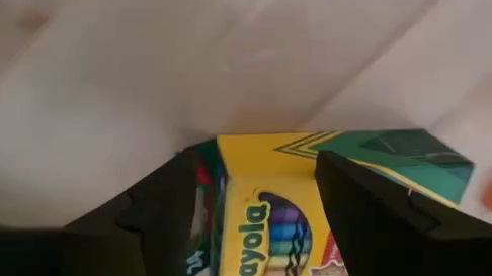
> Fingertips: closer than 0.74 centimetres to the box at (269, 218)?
no
